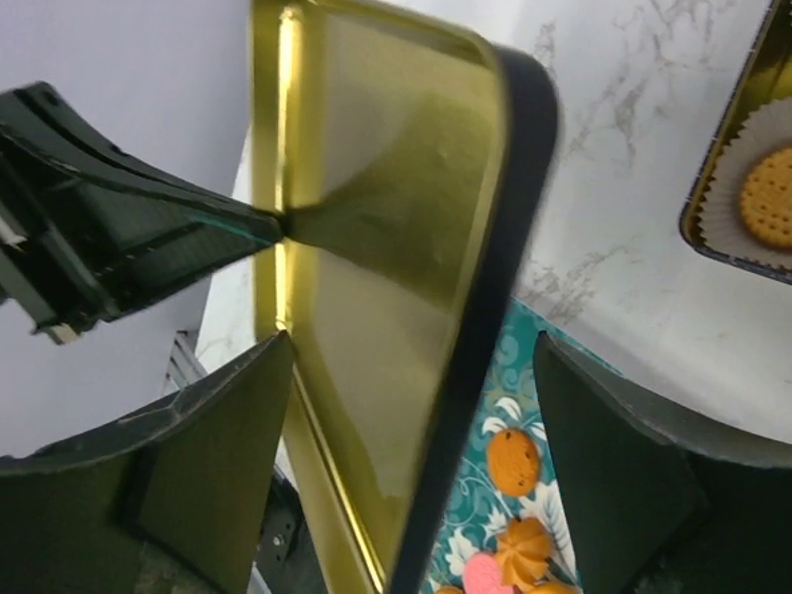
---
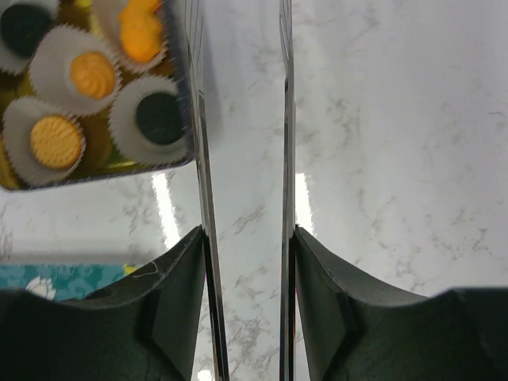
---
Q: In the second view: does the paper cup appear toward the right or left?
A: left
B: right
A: A
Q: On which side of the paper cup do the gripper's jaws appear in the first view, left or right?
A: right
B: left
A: B
